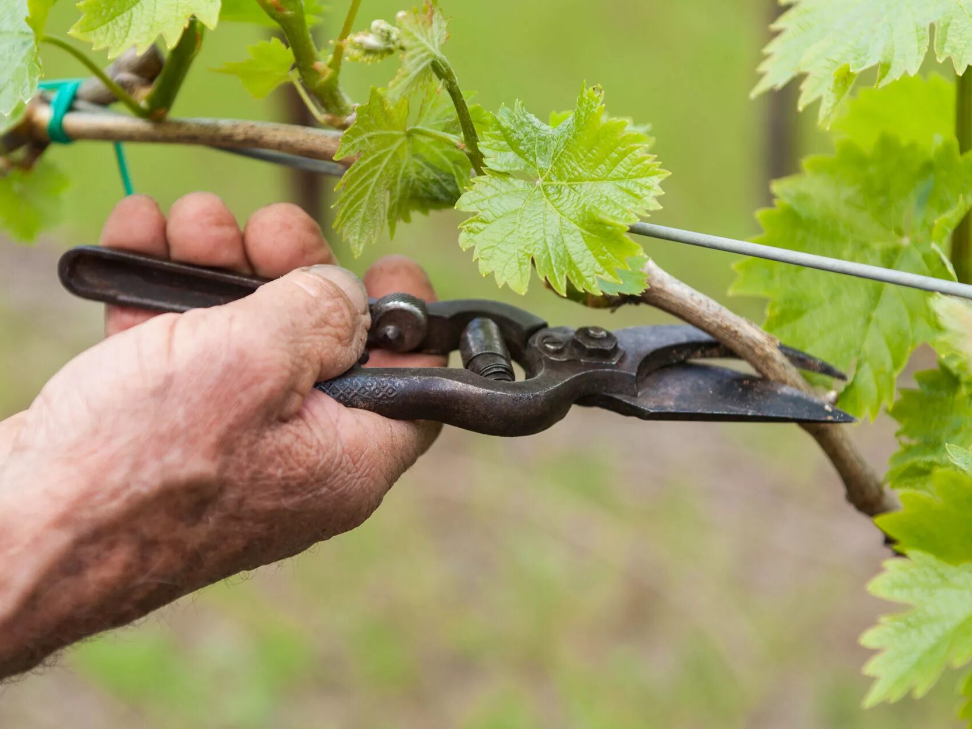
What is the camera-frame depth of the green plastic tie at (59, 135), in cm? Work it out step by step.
Edges: (55, 80), (128, 196)
True span across the line of sight ≈ 3.6 cm
Span in pixels = sqrt((128 - 55)^2 + (196 - 80)^2) = 137 px
Focal length ≈ 4160 px
Depth = focal length * true span / span in pixels = 4160 * 3.6 / 137 = 109.3 cm
